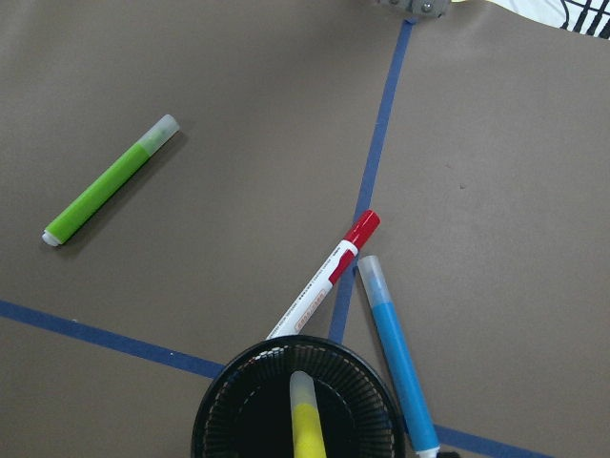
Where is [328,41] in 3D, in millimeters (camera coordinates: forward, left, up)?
(414, -22, 177)

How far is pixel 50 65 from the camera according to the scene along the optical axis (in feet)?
1.276

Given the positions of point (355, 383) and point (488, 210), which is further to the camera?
point (488, 210)

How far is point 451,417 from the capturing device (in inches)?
11.13

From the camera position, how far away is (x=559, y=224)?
0.344m

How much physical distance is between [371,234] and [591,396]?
0.180 meters

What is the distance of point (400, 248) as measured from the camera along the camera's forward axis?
0.330 meters

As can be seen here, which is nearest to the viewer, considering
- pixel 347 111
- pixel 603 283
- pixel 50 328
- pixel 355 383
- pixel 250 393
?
pixel 355 383

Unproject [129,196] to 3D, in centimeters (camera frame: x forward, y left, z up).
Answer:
(33.9, 13.5, 2.7)

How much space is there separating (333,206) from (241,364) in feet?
0.538

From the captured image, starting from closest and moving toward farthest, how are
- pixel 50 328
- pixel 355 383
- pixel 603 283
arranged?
pixel 355 383, pixel 50 328, pixel 603 283

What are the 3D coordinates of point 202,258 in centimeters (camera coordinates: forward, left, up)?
(32.0, 7.4, -2.0)

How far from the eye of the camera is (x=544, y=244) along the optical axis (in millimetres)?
336

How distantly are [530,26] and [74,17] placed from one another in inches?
17.28

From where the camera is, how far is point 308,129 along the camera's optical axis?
371 millimetres

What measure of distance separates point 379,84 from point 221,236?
7.80 inches

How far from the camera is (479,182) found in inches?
14.06

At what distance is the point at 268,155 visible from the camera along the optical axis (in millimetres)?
359

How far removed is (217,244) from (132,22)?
0.245 meters

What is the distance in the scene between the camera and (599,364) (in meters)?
0.301

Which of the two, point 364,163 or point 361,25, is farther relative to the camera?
point 361,25

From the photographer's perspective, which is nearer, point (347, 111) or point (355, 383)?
point (355, 383)

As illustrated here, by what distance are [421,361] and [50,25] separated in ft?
1.427
